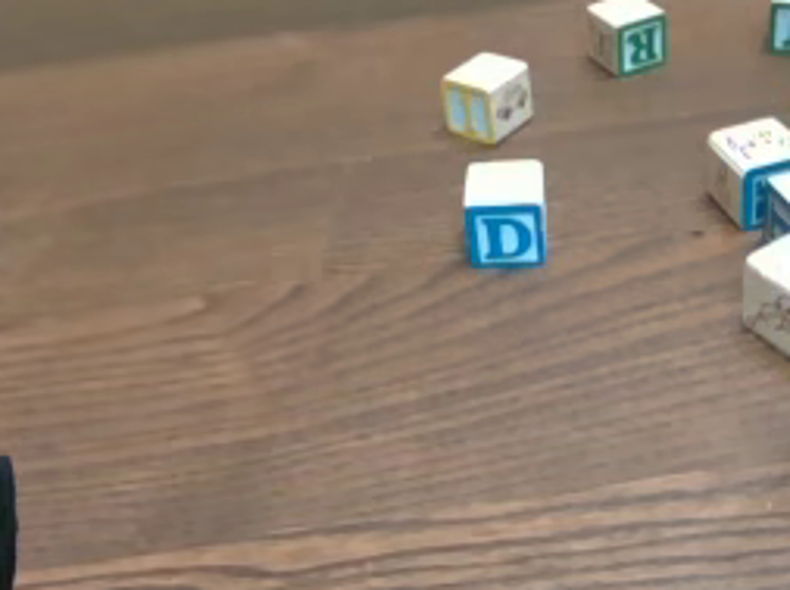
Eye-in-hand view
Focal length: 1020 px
> How wide is the blue-faced cube at pixel (x=504, y=185) from the gripper's point of view (centimetres)?
2.9 cm
> What's the as-the-crow-flies distance from the blue-faced cube at pixel (x=504, y=185) to the animal-picture cube at pixel (x=760, y=148) (centimetres)?
10.1 cm
